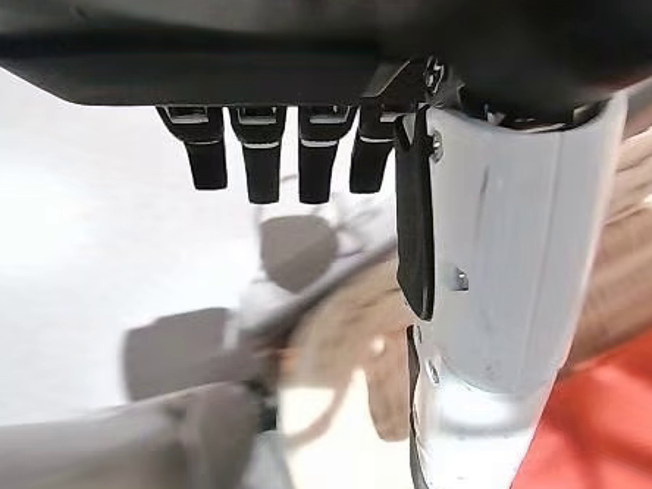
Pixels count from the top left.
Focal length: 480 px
pixel (375, 250) range from camera ... 0.541 metres.
depth reading for pixel (237, 254) ... 0.522 metres.
estimated depth of pixel (204, 364) ... 0.504 metres.
pixel (12, 411) depth value ... 0.471 metres.
measured depth of pixel (66, 146) ... 0.505 metres.
